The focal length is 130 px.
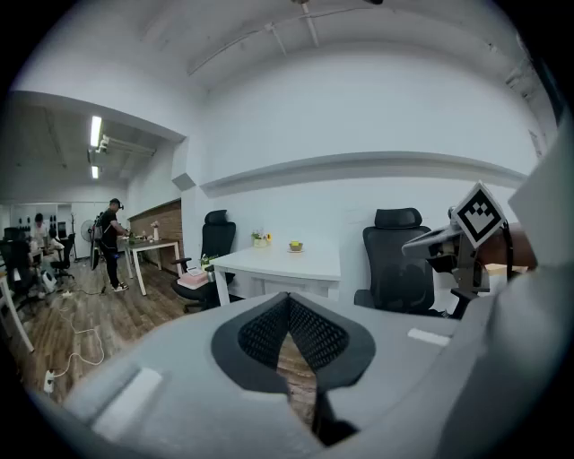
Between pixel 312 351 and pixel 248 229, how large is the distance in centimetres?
140.3

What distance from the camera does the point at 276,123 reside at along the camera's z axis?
1.063 m

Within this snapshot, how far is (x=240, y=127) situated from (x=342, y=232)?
57.76 inches

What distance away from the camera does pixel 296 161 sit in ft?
3.457

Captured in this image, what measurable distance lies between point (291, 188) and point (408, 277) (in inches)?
45.22

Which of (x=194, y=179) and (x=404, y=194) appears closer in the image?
(x=404, y=194)

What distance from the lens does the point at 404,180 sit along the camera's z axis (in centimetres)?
86.9

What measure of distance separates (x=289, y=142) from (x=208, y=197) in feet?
4.035

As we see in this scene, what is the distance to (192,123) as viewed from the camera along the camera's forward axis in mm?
1326

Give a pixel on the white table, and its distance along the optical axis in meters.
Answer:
(295, 266), 0.689 meters

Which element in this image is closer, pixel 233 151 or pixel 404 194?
pixel 404 194

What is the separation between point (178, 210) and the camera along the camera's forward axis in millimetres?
1999

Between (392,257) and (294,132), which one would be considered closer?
(392,257)

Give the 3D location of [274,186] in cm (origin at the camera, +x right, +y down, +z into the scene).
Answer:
(-11.9, -39.9, 127.3)

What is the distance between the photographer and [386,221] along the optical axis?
0.828m

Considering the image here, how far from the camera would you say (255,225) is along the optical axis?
1376 millimetres

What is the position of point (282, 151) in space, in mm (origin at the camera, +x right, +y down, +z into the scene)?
(-36, -646, 1058)

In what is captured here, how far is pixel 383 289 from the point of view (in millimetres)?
719
